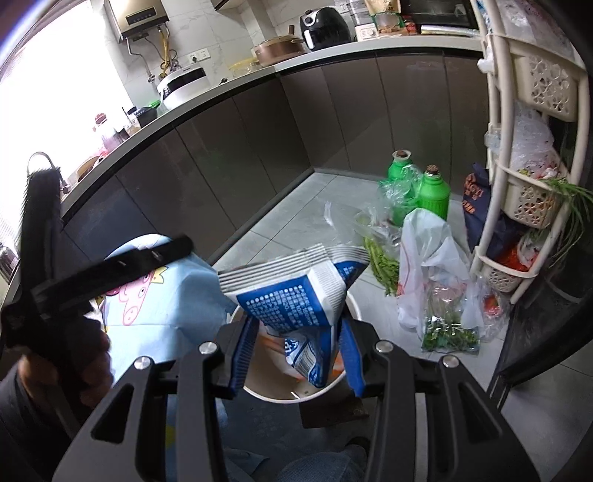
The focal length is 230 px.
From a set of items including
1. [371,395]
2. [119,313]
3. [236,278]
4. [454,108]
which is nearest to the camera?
[371,395]

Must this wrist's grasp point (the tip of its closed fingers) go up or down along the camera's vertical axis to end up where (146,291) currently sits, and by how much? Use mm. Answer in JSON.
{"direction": "down", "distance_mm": 31}

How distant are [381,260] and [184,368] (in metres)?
0.847

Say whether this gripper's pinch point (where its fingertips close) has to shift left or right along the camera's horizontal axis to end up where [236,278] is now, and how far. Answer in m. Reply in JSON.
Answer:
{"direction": "left", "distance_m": 0.028}

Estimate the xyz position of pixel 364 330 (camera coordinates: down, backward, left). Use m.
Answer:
(0.035, -0.088, -0.028)

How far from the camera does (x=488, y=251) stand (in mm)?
483

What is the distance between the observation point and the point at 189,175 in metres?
0.952

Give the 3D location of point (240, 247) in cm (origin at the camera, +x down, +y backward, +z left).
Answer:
(0.0, -123.1, 31.1)

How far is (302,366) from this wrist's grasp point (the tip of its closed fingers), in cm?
4.5

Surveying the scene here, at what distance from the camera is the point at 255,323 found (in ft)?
0.336

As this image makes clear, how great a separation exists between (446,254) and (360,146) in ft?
2.646

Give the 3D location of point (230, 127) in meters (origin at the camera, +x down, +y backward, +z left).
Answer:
(-0.610, -1.011, 0.339)

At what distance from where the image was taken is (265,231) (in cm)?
126.0

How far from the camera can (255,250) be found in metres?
1.174

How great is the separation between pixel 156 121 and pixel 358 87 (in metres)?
0.936

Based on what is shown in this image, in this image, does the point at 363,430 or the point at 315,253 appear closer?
the point at 315,253

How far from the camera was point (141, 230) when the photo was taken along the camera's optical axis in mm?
855

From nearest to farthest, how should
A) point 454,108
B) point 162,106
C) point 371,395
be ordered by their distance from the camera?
point 371,395, point 454,108, point 162,106

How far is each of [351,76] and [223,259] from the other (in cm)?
115.7

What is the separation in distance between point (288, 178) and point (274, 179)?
119mm

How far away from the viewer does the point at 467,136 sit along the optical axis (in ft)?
2.197

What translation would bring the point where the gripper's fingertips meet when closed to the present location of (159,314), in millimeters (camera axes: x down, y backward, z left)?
(50, -114, 176)

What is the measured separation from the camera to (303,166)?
1.474 m

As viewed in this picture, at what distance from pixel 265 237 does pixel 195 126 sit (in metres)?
0.685

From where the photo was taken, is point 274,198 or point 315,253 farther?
point 274,198

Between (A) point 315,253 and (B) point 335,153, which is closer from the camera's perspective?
(A) point 315,253

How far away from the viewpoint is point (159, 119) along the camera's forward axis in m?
0.739
